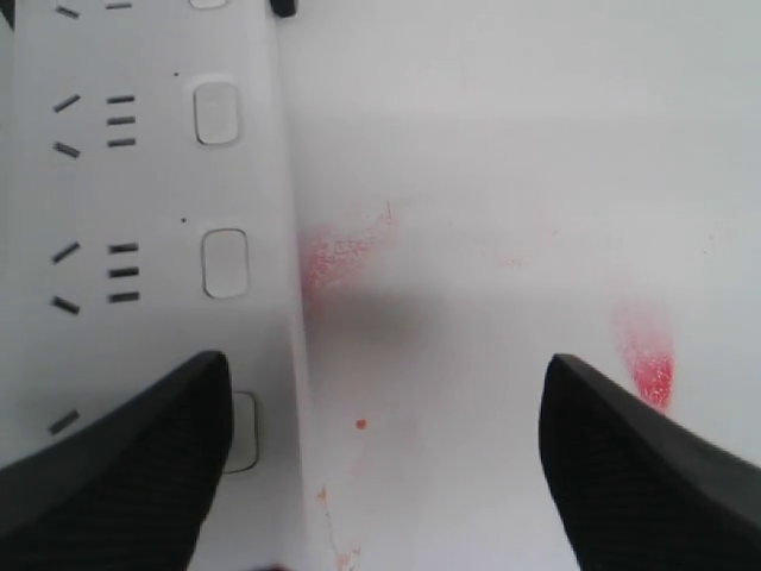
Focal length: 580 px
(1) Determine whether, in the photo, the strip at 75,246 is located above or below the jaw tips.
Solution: above
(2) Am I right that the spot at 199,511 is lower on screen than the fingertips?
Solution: yes
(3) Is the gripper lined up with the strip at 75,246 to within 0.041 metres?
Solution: no
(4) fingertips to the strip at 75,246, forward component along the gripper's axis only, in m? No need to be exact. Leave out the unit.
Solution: 0.04
